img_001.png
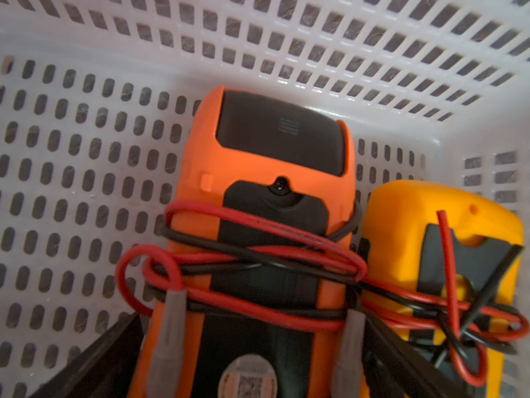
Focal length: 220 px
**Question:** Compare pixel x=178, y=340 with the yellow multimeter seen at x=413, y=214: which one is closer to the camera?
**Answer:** Pixel x=178, y=340

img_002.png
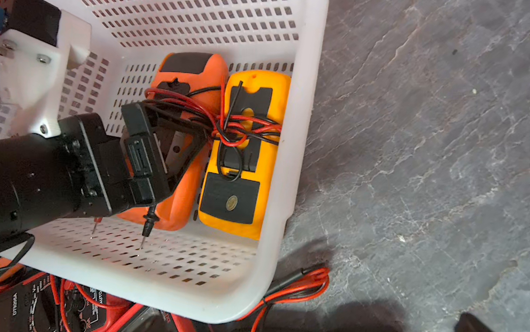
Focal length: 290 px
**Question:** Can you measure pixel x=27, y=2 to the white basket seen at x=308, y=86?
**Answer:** 19.9 centimeters

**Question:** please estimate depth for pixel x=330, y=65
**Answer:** 29.8 centimeters

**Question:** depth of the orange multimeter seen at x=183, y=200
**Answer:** 27.4 centimeters

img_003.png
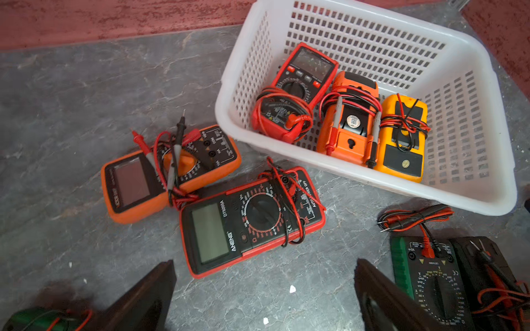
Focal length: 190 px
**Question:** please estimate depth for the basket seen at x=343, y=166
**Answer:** 19.6 centimeters

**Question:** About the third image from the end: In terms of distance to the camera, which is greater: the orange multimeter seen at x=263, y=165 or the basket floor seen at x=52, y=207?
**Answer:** The basket floor

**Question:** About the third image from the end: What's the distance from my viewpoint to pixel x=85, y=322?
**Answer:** 11.8 centimeters

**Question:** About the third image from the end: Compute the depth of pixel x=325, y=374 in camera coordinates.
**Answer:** 8.2 centimeters

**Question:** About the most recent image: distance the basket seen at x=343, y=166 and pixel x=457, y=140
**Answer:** 20.9 centimeters

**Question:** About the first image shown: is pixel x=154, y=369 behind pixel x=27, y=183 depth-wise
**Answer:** No

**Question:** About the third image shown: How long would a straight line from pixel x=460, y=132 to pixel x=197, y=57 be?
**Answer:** 44.8 centimeters

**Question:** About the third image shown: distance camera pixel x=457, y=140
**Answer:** 26.6 centimeters

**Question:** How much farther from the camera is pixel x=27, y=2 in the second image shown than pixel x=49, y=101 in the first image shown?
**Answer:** 10.6 centimeters

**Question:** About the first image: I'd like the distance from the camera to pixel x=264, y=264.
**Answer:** 7.7 centimeters

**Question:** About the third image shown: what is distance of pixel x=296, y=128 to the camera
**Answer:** 25.9 centimeters

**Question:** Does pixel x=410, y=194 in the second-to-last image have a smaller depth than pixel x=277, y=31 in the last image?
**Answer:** Yes

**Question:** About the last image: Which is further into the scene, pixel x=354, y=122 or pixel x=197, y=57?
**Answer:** Pixel x=197, y=57

